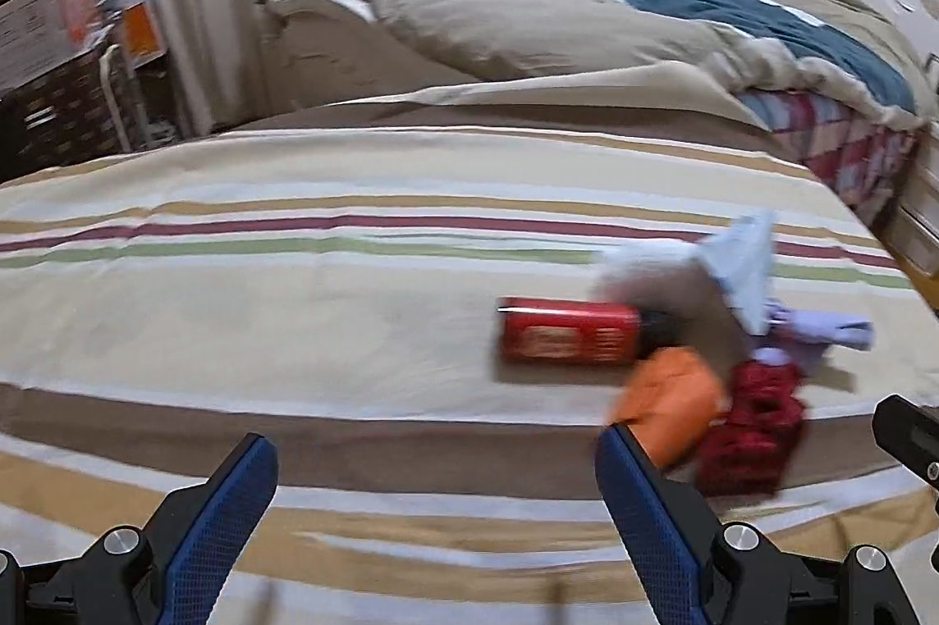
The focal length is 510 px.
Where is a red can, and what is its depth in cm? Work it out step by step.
Location: (563, 334)
Endpoints: (585, 363), (588, 302)
Apparent size = √((588 - 585)² + (363 - 302)²) = 61 px
Real size ≈ 2.2 cm
Distance = focal length × real size / apparent size = 510 × 2.2 / 61 = 18.4 cm
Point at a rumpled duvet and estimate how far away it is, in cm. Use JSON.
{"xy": [592, 10], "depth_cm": 47.0}
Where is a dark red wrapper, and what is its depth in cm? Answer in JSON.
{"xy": [756, 436], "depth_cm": 14.0}
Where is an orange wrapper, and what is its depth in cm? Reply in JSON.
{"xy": [670, 403], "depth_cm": 15.3}
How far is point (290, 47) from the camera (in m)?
1.32
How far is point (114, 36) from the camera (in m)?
1.00
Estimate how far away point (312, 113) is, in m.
0.36
